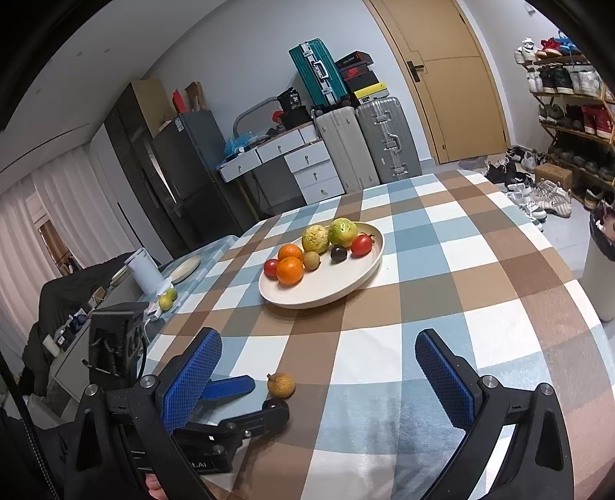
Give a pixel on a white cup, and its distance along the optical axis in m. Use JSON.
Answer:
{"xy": [144, 271], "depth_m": 1.001}

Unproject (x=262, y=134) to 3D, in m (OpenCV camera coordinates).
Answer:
(-0.605, -1.430, 2.219)

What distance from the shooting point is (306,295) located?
328mm

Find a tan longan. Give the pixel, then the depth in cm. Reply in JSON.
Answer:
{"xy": [281, 385], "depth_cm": 19.6}

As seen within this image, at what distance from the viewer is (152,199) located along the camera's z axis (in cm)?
252.0

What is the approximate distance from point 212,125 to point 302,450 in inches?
119.01

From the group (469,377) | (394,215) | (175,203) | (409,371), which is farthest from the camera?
(175,203)

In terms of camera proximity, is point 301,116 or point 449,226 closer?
point 449,226

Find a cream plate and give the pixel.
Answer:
(346, 281)

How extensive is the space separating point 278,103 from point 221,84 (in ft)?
2.800

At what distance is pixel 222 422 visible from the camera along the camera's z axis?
4.70 inches

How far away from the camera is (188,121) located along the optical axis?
6.077ft

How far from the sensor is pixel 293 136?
184.0cm

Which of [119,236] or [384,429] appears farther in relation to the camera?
[119,236]

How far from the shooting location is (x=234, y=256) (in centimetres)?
60.7

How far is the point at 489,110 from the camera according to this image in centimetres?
178.1

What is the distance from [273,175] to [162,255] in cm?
217.4

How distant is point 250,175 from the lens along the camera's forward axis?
2442mm

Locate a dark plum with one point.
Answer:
(275, 404)

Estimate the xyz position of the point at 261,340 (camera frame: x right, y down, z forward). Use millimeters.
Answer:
(-73, 97, 289)

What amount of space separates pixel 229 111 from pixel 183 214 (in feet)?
4.551
